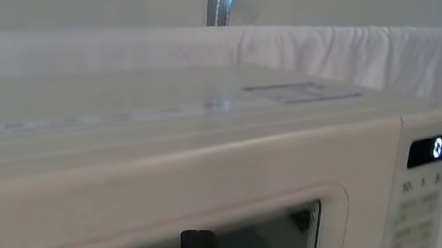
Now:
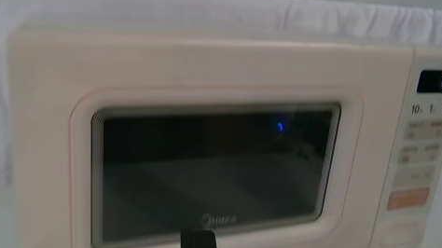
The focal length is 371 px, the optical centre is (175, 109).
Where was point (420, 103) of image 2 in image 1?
[410, 180]
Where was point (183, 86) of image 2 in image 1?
[99, 237]
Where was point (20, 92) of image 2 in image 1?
out of view
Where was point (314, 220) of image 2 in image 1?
out of view
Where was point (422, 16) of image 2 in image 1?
[379, 35]
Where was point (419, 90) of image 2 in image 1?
[409, 166]
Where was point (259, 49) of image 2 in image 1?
[209, 163]
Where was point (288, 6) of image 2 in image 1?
[240, 37]
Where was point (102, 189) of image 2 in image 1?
out of view
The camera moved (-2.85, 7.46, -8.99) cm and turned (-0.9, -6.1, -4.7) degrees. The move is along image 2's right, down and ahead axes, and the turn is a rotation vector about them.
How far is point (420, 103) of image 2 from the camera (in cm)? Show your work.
Same point in image 1: (410, 180)
Lens distortion: small
With the camera's turn undone = (410, 180) rotated by (0.9, 6.1, 4.7) degrees = (461, 201)
Parallax in y = 201 - 103 = 98 px
Pixels from centre = 201 - 109 = 92 px
Depth = (focal length * move down - pixels from centre * move ahead) / parallax = (371 * 7.46 - 92 * (-8.99)) / 98 = (2767.66 - (-827.08)) / 98 = 3594.74 / 98 = 36.7 cm
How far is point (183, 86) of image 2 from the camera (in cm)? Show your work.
Same point in image 1: (99, 237)
Lens distortion: small
With the camera's turn undone = (99, 237) rotated by (0.9, 6.1, 4.7) degrees = (130, 223)
Parallax in y = 223 - 86 = 137 px
Pixels from centre = 223 - 109 = 114 px
Depth = (focal length * move down - pixels from centre * move ahead) / parallax = (371 * 7.46 - 114 * (-8.99)) / 137 = (2767.66 - (-1024.86)) / 137 = 3792.52 / 137 = 27.7 cm
